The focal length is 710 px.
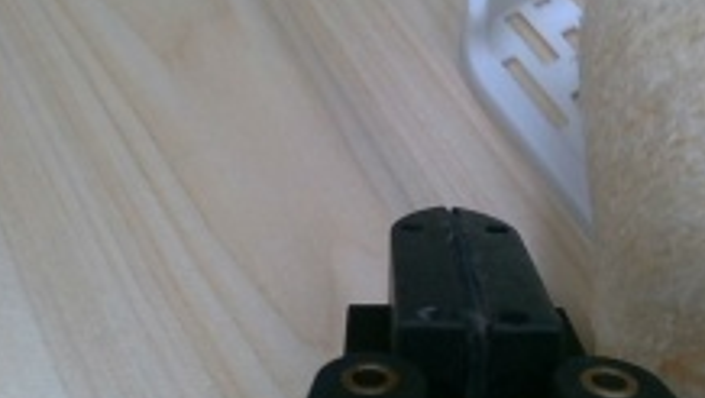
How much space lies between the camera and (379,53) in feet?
0.56

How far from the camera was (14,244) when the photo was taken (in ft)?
0.50

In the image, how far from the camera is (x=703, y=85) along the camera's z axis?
0.353 feet

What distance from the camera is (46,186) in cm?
15.8

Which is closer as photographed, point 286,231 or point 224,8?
point 286,231

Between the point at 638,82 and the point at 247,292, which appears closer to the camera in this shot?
the point at 638,82

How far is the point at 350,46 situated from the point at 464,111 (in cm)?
3.3

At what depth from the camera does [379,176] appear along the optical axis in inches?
6.15

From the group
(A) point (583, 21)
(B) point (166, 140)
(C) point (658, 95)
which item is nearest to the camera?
(C) point (658, 95)

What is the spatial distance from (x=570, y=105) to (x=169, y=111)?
9.3 cm

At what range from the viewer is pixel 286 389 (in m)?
0.14

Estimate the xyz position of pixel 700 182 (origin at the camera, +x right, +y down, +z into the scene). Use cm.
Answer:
(5.2, -0.2, 10.3)

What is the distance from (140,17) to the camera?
0.588 ft

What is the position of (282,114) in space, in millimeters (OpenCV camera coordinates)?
(-16, -19, 165)

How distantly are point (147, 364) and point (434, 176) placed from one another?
0.235 feet

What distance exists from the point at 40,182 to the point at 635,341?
127 millimetres

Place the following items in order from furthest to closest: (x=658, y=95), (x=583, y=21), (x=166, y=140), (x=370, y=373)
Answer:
(x=166, y=140) → (x=583, y=21) → (x=658, y=95) → (x=370, y=373)

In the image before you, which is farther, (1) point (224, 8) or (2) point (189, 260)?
(1) point (224, 8)

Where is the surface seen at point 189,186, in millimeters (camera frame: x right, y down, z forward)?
(-36, -3, 157)

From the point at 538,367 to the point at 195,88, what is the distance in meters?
0.12

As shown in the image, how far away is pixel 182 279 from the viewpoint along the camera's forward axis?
0.15m

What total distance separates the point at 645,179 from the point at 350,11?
0.09 metres

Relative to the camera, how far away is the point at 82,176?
159 millimetres
